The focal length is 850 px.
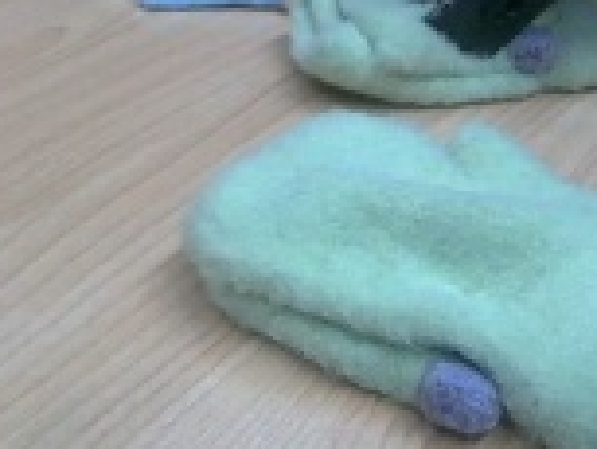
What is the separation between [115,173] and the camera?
0.786ft

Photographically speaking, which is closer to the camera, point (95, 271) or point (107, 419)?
point (107, 419)

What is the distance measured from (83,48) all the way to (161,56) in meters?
0.03

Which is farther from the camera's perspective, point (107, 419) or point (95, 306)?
point (95, 306)

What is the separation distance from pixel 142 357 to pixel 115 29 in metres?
0.17

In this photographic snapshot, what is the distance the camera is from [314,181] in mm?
190

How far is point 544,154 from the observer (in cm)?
24.8

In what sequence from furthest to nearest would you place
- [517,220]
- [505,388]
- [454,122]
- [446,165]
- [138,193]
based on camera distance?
[454,122]
[138,193]
[446,165]
[517,220]
[505,388]

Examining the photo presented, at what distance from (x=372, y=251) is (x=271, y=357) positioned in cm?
3.1

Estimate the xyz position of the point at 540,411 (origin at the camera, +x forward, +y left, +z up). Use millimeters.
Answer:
(157, -43, -33)

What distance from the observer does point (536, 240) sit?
0.18 m

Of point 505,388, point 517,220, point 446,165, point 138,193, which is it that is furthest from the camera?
point 138,193

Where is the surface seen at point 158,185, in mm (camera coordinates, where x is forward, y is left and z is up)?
(235, 39, 11)

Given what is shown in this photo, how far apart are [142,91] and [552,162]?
0.432 ft

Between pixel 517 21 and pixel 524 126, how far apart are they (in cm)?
3.4

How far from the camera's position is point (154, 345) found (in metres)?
0.19

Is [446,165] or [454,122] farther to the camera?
[454,122]

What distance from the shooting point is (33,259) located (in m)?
0.21

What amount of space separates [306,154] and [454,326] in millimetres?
56

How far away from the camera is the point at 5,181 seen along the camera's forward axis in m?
0.24

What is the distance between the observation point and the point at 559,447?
0.16m

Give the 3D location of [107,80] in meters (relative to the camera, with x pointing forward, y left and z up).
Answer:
(0.285, 0.066, 0.049)

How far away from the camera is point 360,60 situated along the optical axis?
10.14 inches
